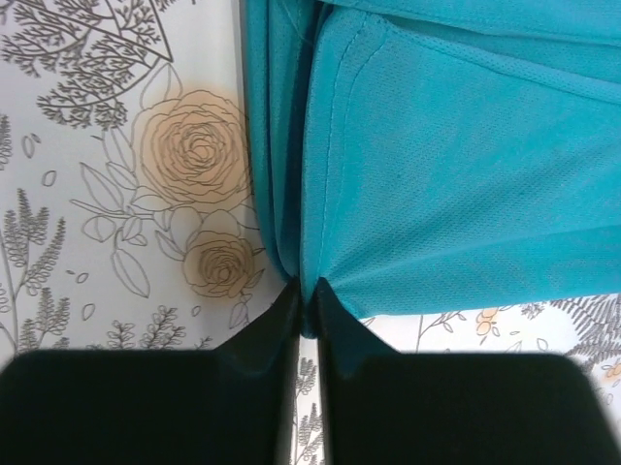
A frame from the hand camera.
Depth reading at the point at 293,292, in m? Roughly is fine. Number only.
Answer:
0.13
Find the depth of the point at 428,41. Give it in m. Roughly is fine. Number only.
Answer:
0.13
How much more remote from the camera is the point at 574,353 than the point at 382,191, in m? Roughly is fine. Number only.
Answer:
0.07
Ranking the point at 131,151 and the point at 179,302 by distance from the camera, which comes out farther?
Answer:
point at 179,302
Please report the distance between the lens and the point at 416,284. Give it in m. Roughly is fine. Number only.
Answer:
0.16
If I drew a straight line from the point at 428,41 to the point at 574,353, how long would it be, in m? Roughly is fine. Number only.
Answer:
0.20
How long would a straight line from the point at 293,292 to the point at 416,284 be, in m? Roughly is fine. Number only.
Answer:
0.06
